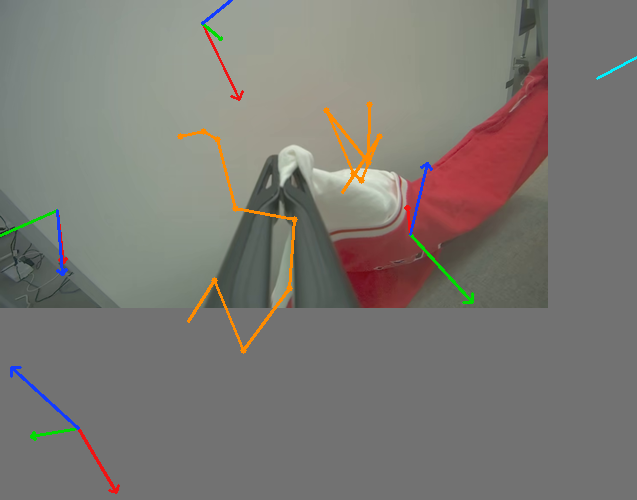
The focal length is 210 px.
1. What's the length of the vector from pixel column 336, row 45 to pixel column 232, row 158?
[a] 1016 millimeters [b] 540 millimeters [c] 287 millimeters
c
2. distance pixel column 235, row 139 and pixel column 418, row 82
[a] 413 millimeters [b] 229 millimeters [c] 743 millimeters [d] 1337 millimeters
a
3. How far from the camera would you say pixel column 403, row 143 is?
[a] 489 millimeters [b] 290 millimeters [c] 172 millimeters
a
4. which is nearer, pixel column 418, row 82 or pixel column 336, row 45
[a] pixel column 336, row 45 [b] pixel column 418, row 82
a
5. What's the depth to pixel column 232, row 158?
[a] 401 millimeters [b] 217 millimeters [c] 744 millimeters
a
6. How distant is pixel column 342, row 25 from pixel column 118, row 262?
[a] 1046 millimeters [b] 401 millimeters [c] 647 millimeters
c
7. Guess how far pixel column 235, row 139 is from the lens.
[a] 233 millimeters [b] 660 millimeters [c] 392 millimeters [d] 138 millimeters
c
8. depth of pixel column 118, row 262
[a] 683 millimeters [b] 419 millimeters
b
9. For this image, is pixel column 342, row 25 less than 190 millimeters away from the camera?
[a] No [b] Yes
a
